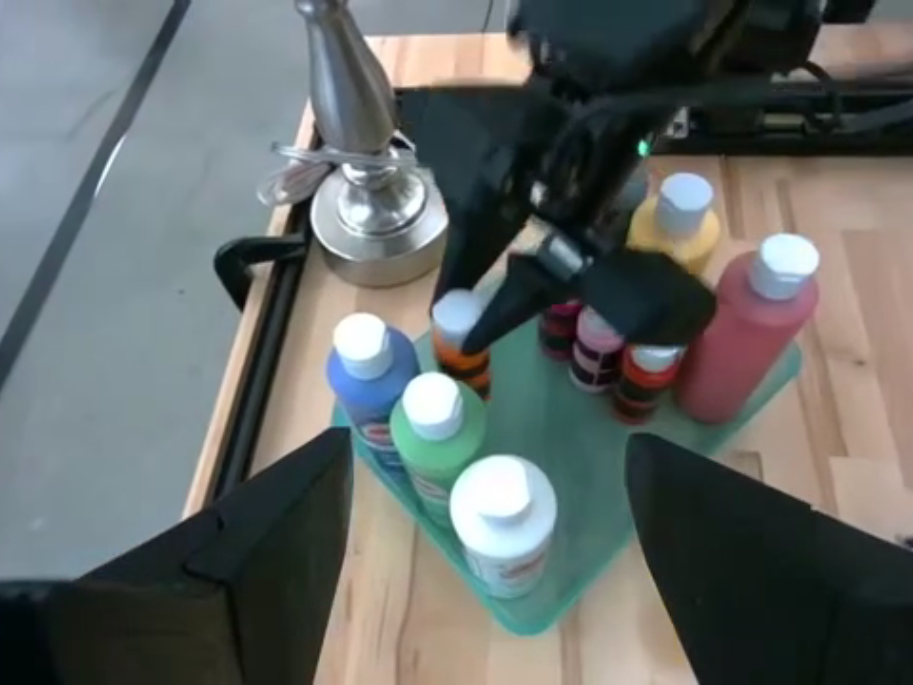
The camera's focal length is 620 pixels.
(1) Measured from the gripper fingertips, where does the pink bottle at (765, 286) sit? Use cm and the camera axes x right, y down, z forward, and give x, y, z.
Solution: [15.8, -5.1, 20.3]
